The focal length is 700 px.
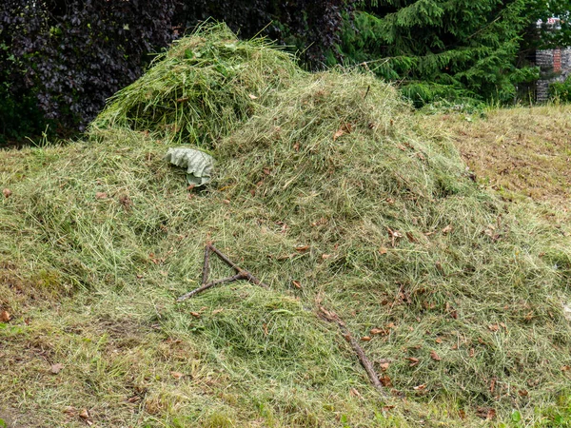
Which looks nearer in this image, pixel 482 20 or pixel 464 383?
pixel 464 383

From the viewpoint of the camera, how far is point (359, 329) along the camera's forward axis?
434cm

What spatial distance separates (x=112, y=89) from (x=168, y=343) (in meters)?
3.73

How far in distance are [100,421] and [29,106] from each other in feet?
18.1

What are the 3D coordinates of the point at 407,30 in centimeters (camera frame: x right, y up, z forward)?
(200, 300, 1149)

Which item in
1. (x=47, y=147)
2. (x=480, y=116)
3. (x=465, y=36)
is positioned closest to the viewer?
(x=47, y=147)

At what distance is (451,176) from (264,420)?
266 cm

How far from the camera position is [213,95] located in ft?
19.2

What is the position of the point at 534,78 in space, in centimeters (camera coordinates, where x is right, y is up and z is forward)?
(519, 283, 1462)

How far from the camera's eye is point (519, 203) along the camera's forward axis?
21.3 ft

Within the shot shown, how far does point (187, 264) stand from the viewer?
15.4ft

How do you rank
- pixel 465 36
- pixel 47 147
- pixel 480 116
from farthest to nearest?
pixel 465 36
pixel 480 116
pixel 47 147

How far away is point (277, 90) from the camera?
19.6 feet

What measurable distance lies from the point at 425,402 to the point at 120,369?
1.73 meters

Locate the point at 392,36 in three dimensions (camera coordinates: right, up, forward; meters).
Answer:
(1.71, 2.83, 11.20)

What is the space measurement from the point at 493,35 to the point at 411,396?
9.20 meters

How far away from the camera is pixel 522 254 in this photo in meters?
4.93

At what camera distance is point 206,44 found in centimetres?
625

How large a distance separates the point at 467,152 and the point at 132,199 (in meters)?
3.75

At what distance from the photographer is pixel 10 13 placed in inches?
263

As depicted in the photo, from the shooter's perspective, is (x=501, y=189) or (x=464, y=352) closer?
(x=464, y=352)

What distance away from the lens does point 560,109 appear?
31.2ft

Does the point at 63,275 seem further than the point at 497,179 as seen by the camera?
No
